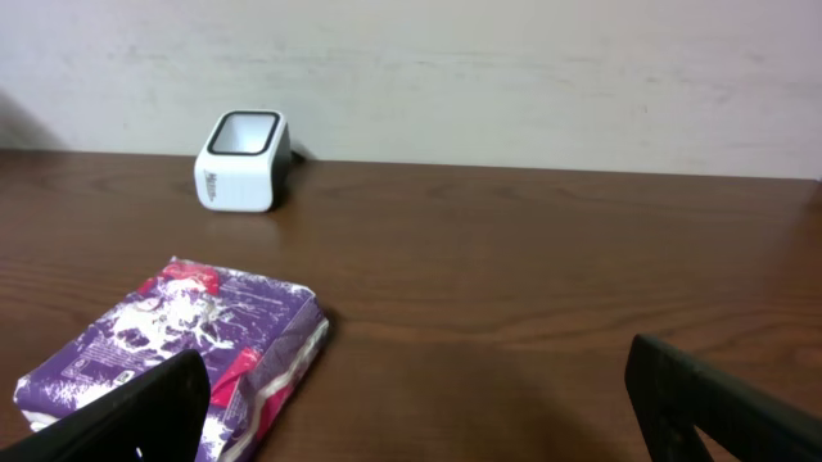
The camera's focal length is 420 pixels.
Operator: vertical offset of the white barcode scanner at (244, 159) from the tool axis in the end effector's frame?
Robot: 5.0 cm down
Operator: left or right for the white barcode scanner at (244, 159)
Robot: left
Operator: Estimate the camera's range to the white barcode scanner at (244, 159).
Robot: 46.1 cm
